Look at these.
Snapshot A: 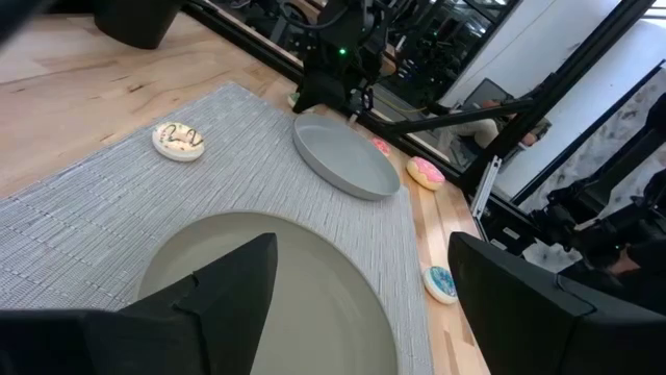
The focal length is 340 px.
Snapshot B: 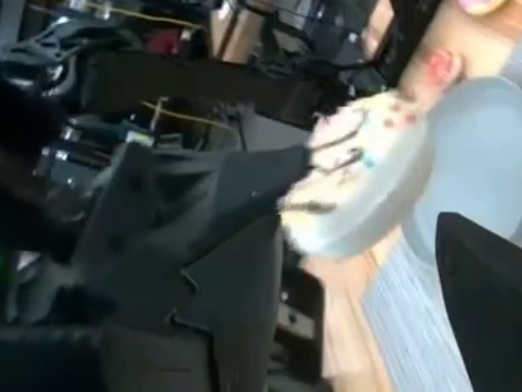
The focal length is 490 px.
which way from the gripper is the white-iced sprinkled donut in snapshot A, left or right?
left
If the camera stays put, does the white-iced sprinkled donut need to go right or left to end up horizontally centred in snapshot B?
left
